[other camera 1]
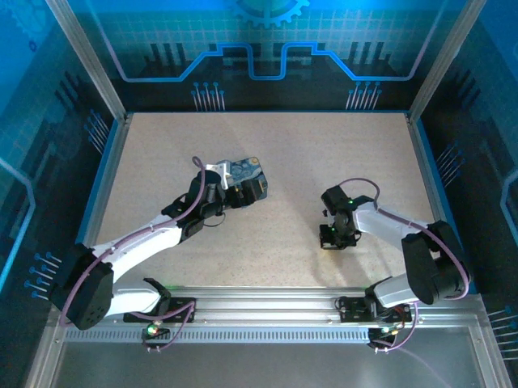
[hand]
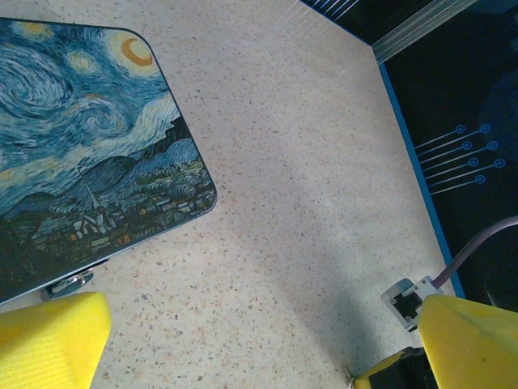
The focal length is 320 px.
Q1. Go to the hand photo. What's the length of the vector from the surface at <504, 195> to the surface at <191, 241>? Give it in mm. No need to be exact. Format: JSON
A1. {"estimate_mm": 619}

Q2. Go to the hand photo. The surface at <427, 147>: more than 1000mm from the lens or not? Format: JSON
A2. {"estimate": false}

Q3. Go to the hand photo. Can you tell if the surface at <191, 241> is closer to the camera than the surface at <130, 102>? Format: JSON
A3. {"estimate": false}

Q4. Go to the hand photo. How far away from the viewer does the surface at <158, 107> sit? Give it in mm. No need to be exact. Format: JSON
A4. {"estimate_mm": 196}

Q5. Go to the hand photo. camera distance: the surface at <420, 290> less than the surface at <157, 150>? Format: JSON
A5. {"estimate": false}

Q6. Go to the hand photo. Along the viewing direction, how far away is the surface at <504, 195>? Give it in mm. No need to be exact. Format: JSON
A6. {"estimate_mm": 592}

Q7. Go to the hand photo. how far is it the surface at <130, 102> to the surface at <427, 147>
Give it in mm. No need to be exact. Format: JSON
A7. {"estimate_mm": 687}

